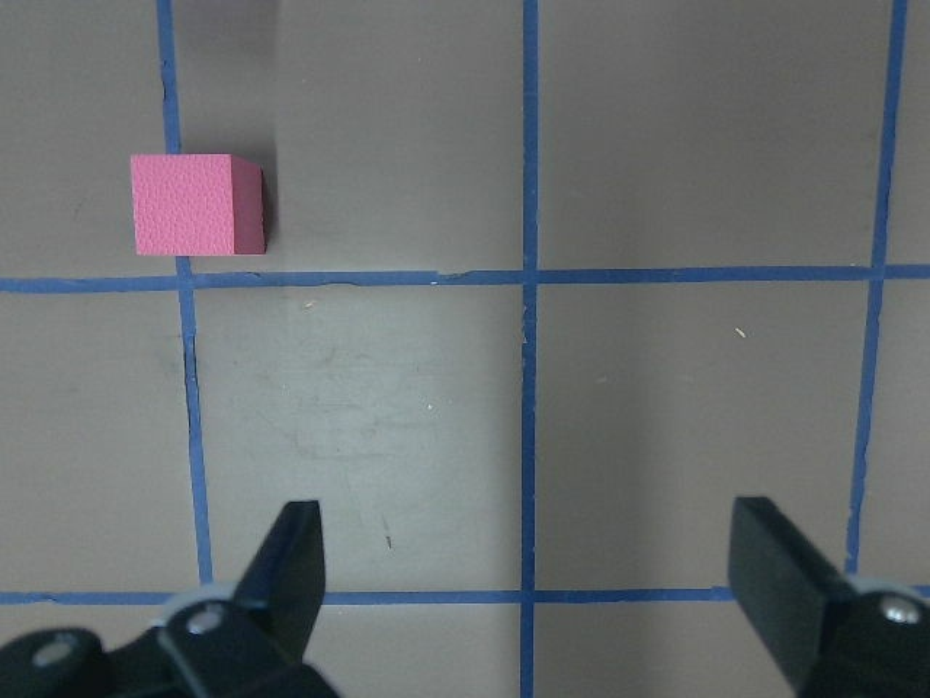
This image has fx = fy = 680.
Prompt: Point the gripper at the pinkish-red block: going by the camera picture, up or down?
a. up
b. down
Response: a

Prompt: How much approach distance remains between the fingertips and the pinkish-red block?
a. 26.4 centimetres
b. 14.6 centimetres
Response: a

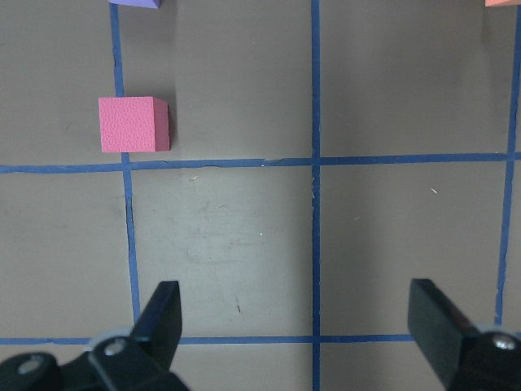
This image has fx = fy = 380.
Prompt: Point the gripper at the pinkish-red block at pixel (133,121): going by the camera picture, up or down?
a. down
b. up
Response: b

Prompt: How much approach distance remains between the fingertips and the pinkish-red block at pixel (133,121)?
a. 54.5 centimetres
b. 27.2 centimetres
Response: b

